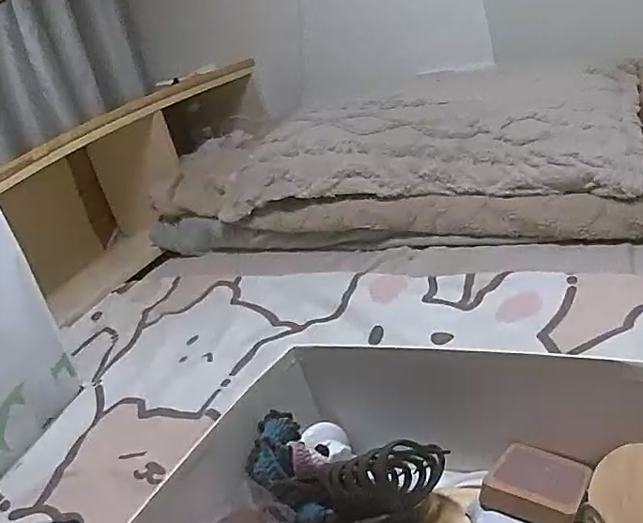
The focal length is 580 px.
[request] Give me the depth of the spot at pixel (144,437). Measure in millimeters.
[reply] It's 605mm away.
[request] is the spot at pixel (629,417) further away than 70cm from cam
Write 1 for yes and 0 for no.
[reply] 0
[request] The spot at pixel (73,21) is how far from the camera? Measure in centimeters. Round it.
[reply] I'd estimate 128cm.
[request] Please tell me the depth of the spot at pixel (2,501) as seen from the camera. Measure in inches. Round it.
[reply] Roughly 22in.
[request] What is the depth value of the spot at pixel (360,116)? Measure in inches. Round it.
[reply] I'd estimate 38in.
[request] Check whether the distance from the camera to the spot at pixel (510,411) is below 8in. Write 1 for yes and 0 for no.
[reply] 0
